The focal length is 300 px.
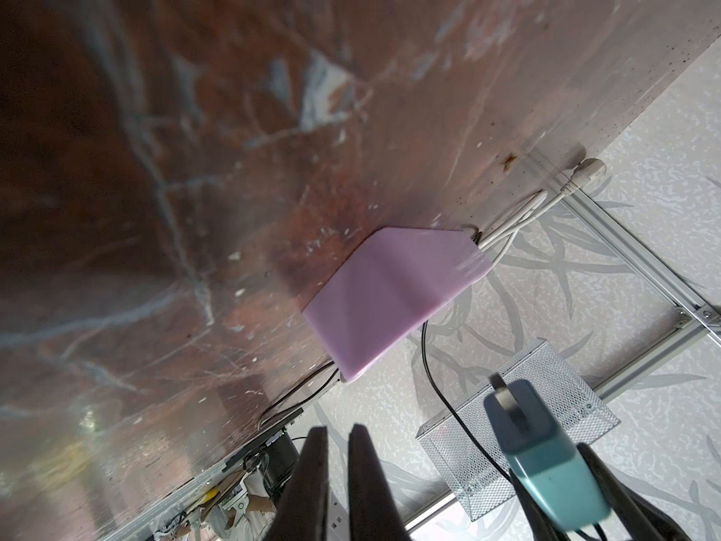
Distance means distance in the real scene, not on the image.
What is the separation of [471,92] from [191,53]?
6.4cm

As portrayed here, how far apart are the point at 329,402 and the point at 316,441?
84.7cm

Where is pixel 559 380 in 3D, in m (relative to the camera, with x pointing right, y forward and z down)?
(0.418, 0.677, 0.218)

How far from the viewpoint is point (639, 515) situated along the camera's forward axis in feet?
0.423

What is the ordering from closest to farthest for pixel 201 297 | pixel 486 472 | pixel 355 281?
pixel 201 297
pixel 355 281
pixel 486 472

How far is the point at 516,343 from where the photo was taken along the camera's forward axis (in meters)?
0.771

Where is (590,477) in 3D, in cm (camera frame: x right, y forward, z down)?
(9.3, 13.2, 8.0)

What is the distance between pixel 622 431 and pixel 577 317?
0.238 meters

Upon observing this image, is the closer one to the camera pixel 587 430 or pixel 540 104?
pixel 540 104

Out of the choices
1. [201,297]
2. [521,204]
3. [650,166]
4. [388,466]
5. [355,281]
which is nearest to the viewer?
[201,297]

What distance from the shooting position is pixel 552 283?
76.5 centimetres

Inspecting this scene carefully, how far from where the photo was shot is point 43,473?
0.253 ft

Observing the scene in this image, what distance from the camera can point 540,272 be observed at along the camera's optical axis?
77.4cm

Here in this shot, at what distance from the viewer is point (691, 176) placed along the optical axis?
1.677ft

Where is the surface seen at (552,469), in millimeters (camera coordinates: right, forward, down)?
(79, 132, 77)

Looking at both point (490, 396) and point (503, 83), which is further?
point (490, 396)

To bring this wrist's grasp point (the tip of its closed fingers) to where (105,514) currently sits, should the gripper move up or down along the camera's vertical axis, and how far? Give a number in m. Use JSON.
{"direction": "down", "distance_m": 0.089}

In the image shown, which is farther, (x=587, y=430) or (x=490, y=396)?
(x=587, y=430)

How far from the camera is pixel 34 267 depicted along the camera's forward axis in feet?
0.109

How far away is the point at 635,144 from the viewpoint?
1.788 feet

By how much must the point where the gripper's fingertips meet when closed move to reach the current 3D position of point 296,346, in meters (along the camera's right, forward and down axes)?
(-0.028, 0.065, -0.012)

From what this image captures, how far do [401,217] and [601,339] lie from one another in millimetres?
829

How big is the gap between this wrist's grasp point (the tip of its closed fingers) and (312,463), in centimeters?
2.1

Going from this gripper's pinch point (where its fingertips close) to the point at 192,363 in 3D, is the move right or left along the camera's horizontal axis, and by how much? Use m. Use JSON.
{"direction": "left", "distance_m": 0.043}

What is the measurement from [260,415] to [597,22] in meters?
0.329

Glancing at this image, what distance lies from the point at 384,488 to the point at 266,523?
1.517m

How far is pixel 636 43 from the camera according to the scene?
138 mm
